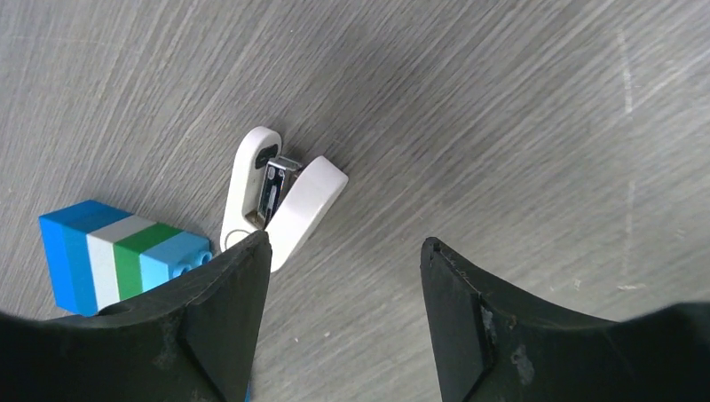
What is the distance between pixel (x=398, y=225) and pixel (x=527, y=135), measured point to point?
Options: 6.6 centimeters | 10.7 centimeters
6.6 centimeters
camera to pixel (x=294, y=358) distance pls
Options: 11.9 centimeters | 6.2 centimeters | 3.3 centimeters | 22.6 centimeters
22.6 centimeters
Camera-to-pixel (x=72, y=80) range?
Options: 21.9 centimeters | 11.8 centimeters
21.9 centimeters
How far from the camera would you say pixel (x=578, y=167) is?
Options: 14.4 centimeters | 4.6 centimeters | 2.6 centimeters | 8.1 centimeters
14.4 centimeters
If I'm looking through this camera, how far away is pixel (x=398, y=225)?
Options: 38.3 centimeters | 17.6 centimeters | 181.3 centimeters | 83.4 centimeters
17.6 centimeters
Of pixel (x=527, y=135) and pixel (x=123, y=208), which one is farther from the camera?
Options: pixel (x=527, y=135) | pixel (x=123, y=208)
pixel (x=123, y=208)
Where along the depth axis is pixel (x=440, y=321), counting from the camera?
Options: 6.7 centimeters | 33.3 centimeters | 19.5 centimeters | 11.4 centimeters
11.4 centimeters
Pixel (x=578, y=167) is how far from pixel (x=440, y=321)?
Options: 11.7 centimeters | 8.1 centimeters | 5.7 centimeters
8.1 centimeters
